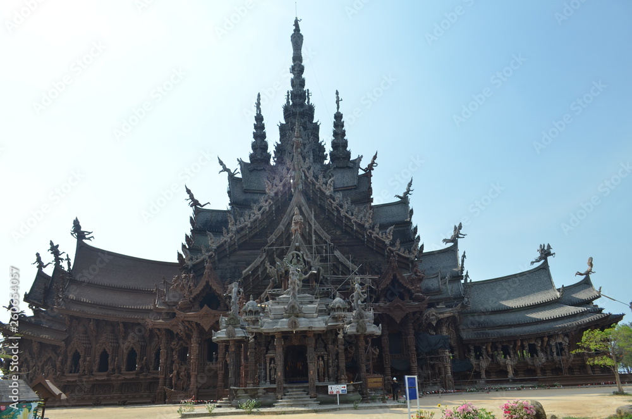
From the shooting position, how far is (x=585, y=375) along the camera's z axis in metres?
26.0

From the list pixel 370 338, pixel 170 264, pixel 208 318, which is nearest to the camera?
pixel 370 338

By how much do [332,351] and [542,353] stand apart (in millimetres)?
16570

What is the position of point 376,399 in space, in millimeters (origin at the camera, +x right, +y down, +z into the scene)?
(2278, 7072, 17500)

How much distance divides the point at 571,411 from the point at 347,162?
96.7ft

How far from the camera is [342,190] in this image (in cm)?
3816

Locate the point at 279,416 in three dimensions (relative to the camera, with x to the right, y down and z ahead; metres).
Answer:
(-1.11, 6.18, 14.03)

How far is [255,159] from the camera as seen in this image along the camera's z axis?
42.0 meters

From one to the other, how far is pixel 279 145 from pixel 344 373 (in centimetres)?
2960

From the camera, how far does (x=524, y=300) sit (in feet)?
104

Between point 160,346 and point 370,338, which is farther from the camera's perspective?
point 160,346

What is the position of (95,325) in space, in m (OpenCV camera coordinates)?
(-13.21, 6.92, 28.09)

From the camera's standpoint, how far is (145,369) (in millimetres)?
27531

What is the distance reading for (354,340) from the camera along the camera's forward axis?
1867 centimetres

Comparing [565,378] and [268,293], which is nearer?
[268,293]

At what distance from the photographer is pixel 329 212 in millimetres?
29234

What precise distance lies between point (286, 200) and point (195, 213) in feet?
29.4

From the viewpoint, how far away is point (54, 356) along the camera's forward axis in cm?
2752

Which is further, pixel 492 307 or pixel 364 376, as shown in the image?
pixel 492 307

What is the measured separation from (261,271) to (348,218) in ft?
21.2

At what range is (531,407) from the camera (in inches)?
431

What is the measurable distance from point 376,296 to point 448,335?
454 centimetres

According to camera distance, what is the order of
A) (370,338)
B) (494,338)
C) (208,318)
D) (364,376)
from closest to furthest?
(364,376) → (370,338) → (208,318) → (494,338)
